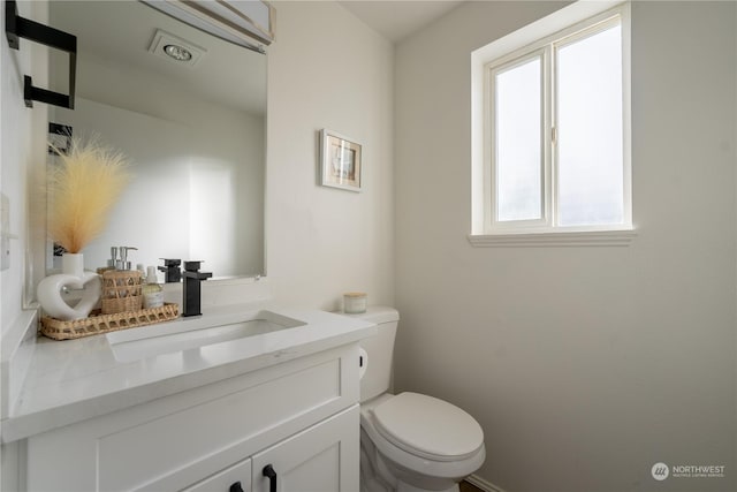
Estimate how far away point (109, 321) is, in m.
0.77
